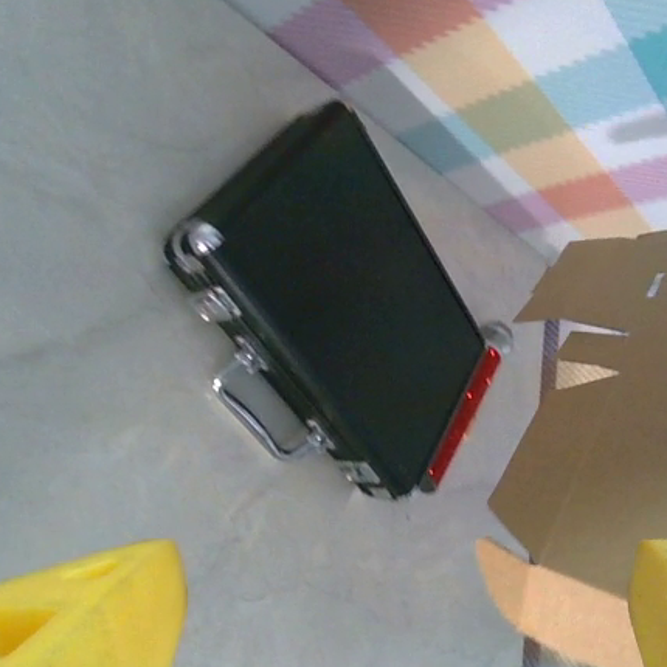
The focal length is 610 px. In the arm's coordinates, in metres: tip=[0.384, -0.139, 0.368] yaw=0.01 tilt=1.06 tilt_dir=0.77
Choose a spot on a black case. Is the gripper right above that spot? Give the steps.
Black case: pixel (334, 324)
Where the gripper would land: left of the picture
Gap right in the picture ≈ 0.260 m
Gap up in the picture ≈ 0.121 m
Picture right, in the arm's axes = (cos(yaw), sin(yaw)) = (cos(0.01), sin(0.01)) = (1.000, 0.010)
Picture up, in the arm's axes = (-sin(yaw), cos(yaw)) = (-0.010, 1.000)
Move = gap right × picture right + gap up × picture up = 0.260 × (1.000, 0.010) + 0.121 × (-0.010, 1.000) = (0.259, 0.124) m
Target = tip + move = (0.384, -0.139) + (0.259, 0.124) = (0.643, -0.015) m
Distance to move = √(0.259² + 0.124²) = 0.287 m
Lined up (within 0.02 m)? 0.287 ≥ 0.02, so no
